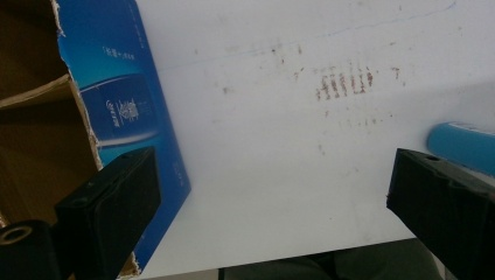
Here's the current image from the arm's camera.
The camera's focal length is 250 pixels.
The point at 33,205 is 130 mm above the table.
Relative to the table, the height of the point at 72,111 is 42 mm.
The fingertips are 217 mm off the table.
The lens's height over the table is 326 mm.
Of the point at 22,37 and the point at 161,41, the point at 22,37 is higher.
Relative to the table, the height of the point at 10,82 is 97 mm.
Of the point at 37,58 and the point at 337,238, the point at 37,58 is higher.
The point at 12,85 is 97 mm above the table.
